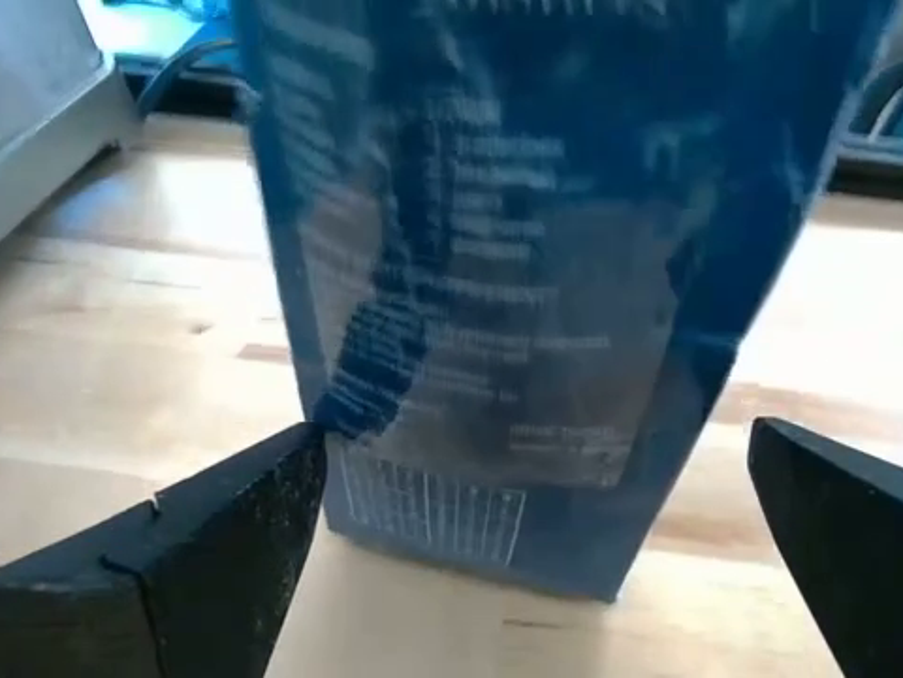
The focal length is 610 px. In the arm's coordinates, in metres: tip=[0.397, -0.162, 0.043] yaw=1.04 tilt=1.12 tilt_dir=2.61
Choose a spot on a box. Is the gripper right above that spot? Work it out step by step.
Box: pixel (510, 283)
Going straight down, the gripper lands at: (541, 443)
Offset right in the picture: about -0.008 m
Offset up in the picture: about -0.005 m (as if seen from straight overhead; perspective puts the point's pixel above the landing spot)
Picture right, in the arm's axes = (cos(yaw), sin(yaw)) = (cos(1.04), sin(1.04)) = (0.506, 0.862)
Picture up, in the arm's axes = (-sin(yaw), cos(yaw)) = (-0.862, 0.506)
Move = offset right * picture right + offset up * picture up = -0.008 * (0.506, 0.862) + (-0.005) * (-0.862, 0.506) = (0.000, -0.009) m
Goal = tip + move = (0.397, -0.162) + (0.000, -0.009) = (0.397, -0.171) m
Distance to move = sqrt(0.000^2 + (-0.009)^2) = 0.009 m
Lined up (within 0.02 m)? 0.009 < 0.02, so yes
